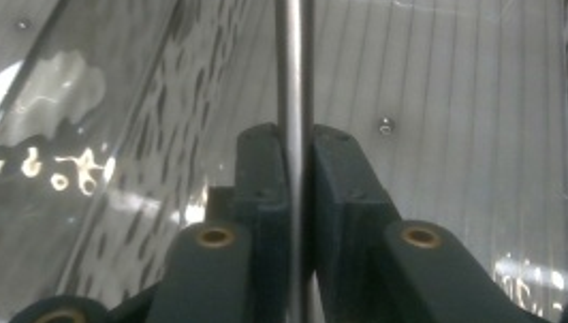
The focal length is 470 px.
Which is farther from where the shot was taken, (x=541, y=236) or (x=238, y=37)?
(x=238, y=37)

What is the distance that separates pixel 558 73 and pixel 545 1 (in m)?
0.042

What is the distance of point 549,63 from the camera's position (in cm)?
21.8

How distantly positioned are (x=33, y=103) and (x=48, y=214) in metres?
0.044

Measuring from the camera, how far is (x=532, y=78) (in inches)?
8.48

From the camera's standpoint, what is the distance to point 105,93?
7.02 inches

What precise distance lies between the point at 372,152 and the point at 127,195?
0.361 ft

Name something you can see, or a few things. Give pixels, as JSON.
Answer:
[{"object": "thin metal rod", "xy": [291, 3]}]

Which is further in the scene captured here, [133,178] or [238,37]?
[238,37]

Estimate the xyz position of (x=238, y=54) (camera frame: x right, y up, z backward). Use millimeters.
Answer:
(-22, 51, -220)

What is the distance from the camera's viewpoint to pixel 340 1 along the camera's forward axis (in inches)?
9.11

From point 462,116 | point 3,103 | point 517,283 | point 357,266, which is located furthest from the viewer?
point 462,116

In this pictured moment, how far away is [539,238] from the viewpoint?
0.190 metres

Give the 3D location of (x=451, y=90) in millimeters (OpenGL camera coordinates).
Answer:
(75, 32, -213)

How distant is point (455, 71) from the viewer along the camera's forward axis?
0.711 ft

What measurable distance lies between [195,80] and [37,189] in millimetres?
67

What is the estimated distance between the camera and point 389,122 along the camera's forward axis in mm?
207

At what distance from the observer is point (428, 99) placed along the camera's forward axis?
212 mm
